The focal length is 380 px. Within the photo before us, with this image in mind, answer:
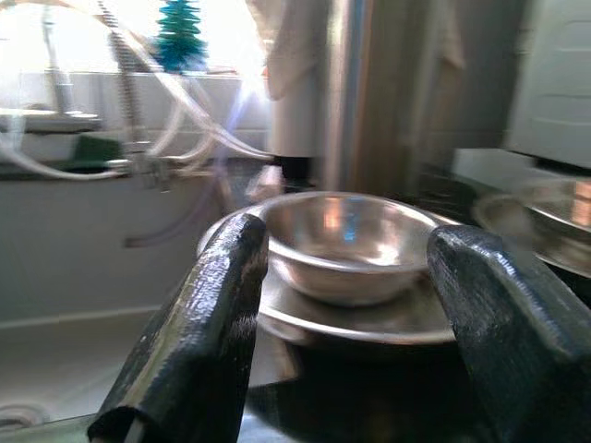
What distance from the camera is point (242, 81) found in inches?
21.25

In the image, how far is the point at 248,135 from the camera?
566 mm

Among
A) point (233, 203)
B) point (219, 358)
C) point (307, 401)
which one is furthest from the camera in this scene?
point (233, 203)

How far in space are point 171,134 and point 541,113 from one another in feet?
1.69

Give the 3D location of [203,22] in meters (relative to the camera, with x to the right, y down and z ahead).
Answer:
(-0.101, -0.215, 0.400)

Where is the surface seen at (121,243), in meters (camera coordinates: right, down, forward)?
(-0.252, 0.036, 0.529)

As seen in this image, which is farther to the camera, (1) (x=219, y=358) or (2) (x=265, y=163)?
(2) (x=265, y=163)

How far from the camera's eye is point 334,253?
0.27 metres

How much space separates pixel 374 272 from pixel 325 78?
287mm

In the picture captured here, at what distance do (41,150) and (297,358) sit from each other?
1.589ft

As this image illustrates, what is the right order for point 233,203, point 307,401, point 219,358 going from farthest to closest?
1. point 233,203
2. point 307,401
3. point 219,358

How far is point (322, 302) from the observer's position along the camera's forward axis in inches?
8.72

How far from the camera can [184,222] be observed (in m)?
0.54

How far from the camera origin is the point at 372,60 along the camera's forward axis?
1.146ft

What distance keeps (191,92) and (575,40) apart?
480 millimetres

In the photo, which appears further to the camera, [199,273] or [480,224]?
[480,224]

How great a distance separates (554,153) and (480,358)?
52.4cm

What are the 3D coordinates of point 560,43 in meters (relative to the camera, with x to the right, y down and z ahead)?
(0.336, -0.223, 0.463)

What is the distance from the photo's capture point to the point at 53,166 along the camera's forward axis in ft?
1.57

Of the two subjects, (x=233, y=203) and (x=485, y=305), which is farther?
(x=233, y=203)

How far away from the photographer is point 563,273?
22.7 centimetres

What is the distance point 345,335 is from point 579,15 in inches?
20.10

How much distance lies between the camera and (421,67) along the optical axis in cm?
36.0
